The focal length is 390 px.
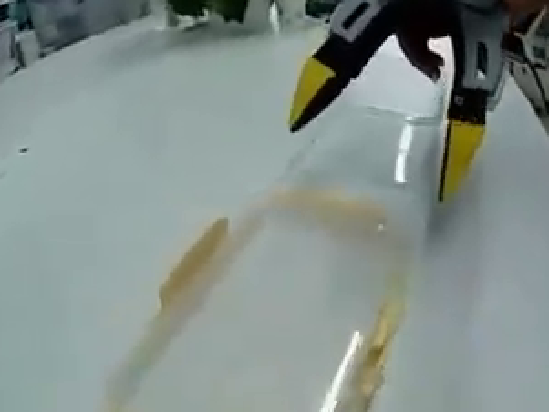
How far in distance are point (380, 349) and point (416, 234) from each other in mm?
95

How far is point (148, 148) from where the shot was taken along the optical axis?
357mm

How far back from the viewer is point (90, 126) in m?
0.424

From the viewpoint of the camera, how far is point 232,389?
160 mm

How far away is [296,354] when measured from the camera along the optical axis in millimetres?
174

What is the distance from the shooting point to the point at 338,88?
0.245 m

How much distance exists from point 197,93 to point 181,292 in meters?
0.329

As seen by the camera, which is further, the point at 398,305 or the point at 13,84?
the point at 13,84

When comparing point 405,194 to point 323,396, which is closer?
point 323,396

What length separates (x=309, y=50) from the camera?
63.0cm

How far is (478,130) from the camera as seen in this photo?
0.203 metres

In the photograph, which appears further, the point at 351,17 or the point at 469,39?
the point at 351,17

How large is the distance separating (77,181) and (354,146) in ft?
0.822

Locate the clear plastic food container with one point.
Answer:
(263,352)

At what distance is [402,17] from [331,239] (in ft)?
0.526

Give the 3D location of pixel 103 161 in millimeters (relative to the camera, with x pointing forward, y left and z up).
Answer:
(345, 163, 48)

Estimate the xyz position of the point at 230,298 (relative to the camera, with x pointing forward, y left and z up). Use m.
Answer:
(0.204, 0.024, -0.049)

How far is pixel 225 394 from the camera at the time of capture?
0.158 m
